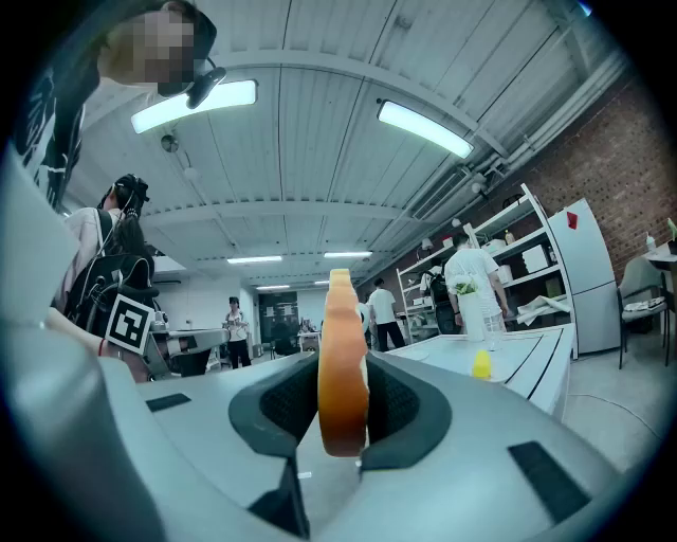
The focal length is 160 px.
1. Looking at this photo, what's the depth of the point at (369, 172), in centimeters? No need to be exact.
211 centimeters
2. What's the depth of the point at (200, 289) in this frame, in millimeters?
4343 millimeters
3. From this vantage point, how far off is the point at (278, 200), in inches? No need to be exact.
95 inches
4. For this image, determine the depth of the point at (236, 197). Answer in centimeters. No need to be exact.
212 centimeters
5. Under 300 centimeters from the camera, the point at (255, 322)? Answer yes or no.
no
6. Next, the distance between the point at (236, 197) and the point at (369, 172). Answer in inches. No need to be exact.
83 inches
